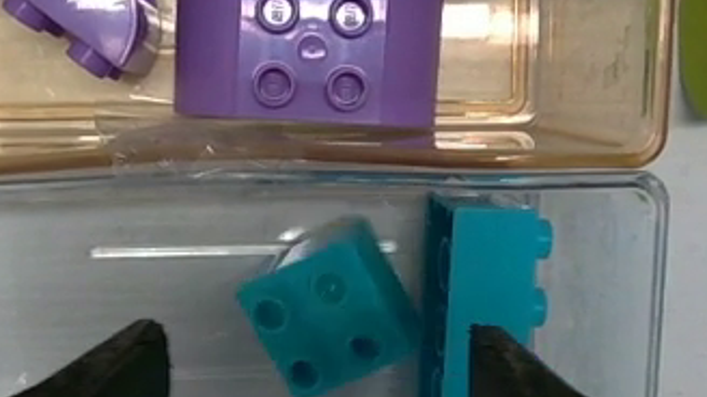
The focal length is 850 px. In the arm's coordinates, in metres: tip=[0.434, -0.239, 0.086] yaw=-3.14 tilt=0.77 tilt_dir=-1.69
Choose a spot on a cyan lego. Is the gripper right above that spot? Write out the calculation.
Cyan lego: pixel (330, 313)
Spot straight below the gripper: (301, 298)
Offset right in the image ≈ 0.006 m
Offset up in the image ≈ -0.004 m
Image right, in the arm's axes = (cos(yaw), sin(yaw)) = (cos(-3.14), sin(-3.14)) = (-1.000, -0.002)
Image up, in the arm's axes = (-sin(yaw), cos(yaw)) = (0.002, -1.000)
Move = offset right · image right + offset up · image up = 0.006 · (-1.000, -0.002) + (-0.004) · (0.002, -1.000) = (-0.006, 0.004) m
New position = tip + move = (0.434, -0.239) + (-0.006, 0.004) = (0.428, -0.235) m
Length of the move = √((-0.006)² + 0.004²) = 0.007 m
Lined up (within 0.02 m)? 0.007 < 0.02, so yes
